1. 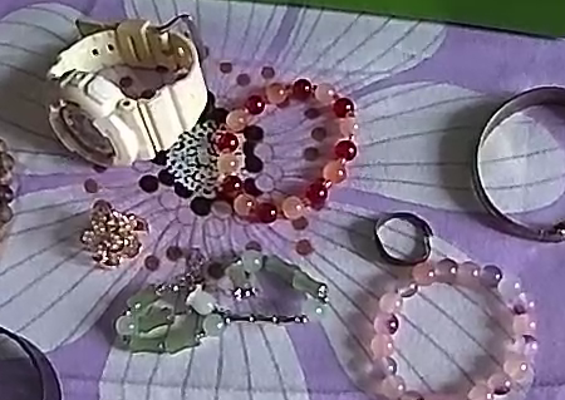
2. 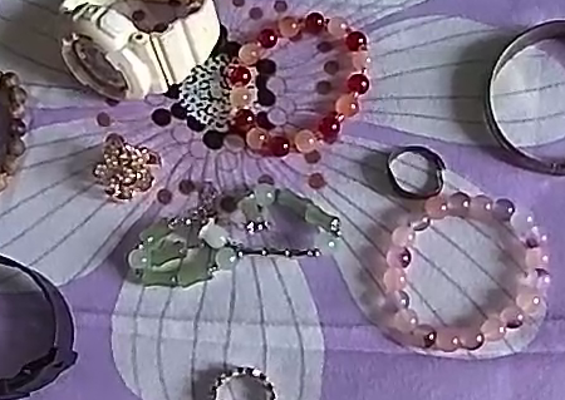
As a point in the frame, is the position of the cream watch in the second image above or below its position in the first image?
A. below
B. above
B
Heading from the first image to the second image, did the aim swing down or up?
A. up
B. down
B
